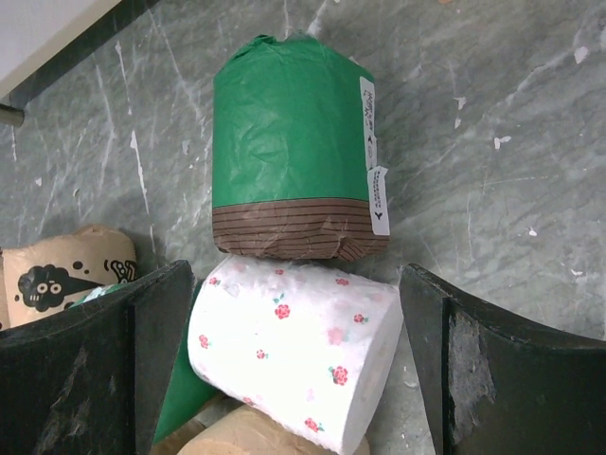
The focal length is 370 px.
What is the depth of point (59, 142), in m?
0.473
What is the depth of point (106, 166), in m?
0.433
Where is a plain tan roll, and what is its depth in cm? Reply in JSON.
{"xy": [244, 431], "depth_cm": 22.8}
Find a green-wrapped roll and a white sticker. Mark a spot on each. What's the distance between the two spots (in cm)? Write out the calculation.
Green-wrapped roll: at (295, 144), depth ~ 21.9 cm
White sticker: at (377, 196), depth ~ 24.4 cm
Difference across the image ~ 6.0 cm
Depth difference = 24.4 - 21.9 = 2.5 cm
Straight-line distance = sqrt(difference across the image**2 + depth difference**2) = sqrt(6.0**2 + 2.5**2) = 6.5 cm
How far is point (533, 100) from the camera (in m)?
0.257
